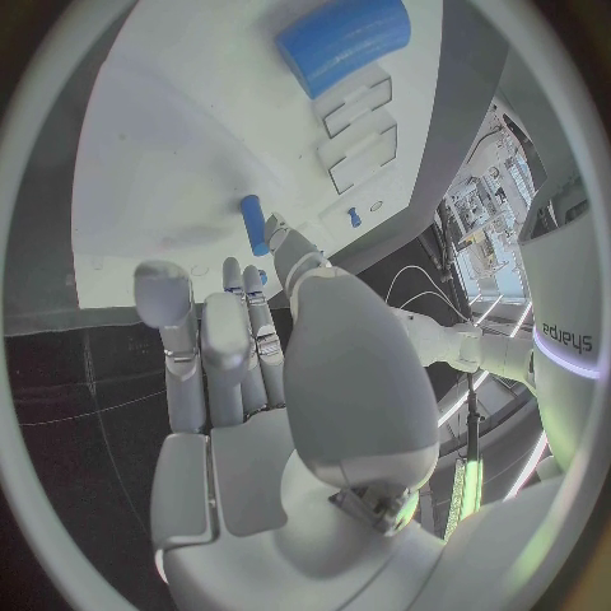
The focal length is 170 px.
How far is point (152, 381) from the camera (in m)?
0.50
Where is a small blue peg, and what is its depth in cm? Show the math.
Location: (255, 225)
Edges: (247, 196), (263, 254)
Apparent size = √((263 − 247)² + (254 − 196)²) = 60 px
Actual size ≈ 4.3 cm
Depth = focal length × actual size ÷ apparent size = 170 × 4.3 ÷ 60 = 12.2 cm
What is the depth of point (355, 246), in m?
0.38
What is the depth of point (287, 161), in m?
0.12
